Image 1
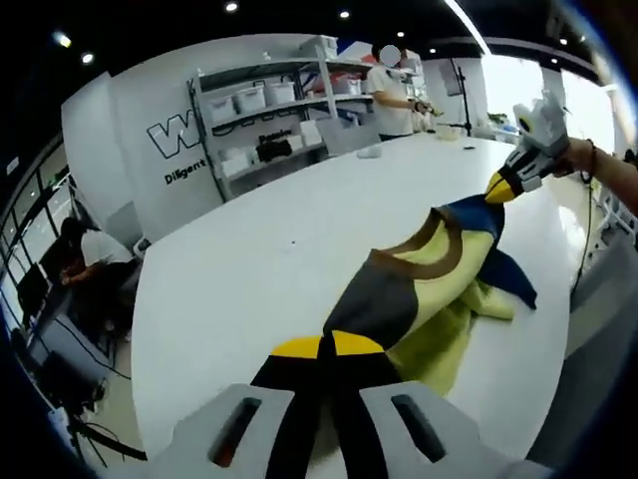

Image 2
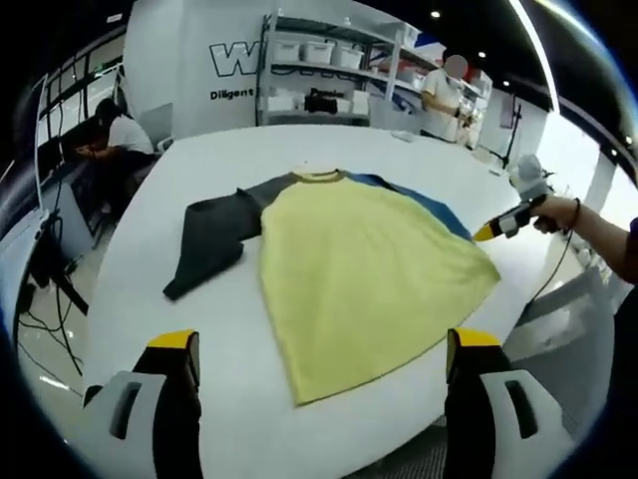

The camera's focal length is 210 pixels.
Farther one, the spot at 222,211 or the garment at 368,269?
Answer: spot at 222,211
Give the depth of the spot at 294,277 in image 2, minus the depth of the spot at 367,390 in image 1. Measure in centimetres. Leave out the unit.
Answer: 19.0
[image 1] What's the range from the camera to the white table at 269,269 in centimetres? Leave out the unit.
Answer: 42.5
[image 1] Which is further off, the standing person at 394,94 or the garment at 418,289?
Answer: standing person
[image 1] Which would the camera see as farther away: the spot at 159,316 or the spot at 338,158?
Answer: spot at 338,158
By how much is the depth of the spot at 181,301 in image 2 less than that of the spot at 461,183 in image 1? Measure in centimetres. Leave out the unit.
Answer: 39.9
